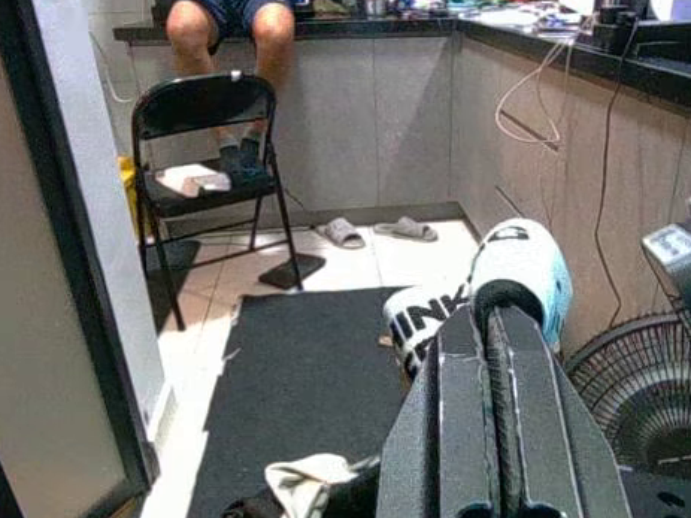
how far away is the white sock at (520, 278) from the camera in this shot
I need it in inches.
4.0 in, roughly.
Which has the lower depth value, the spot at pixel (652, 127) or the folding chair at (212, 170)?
The spot at pixel (652, 127), I think.
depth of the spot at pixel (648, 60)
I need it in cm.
102.4 cm from the camera.
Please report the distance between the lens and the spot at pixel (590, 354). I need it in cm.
The depth is 68.3 cm.
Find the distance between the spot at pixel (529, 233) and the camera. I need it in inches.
Depth: 4.9 in.
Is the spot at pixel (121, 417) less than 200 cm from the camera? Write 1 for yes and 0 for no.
1
